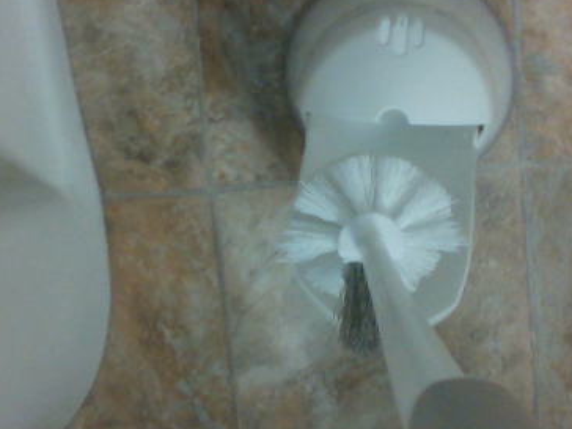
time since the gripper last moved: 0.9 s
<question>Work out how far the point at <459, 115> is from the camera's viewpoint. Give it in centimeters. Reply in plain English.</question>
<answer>That's 41.3 cm.</answer>
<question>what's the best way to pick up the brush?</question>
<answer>grab it by the handle and keep clear of the bristles.</answer>
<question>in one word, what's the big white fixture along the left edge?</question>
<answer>toilet</answer>
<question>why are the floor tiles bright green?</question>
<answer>they aren't green, they're a mottled brown and tan.</answer>
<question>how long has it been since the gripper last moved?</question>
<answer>0.9 seconds</answer>
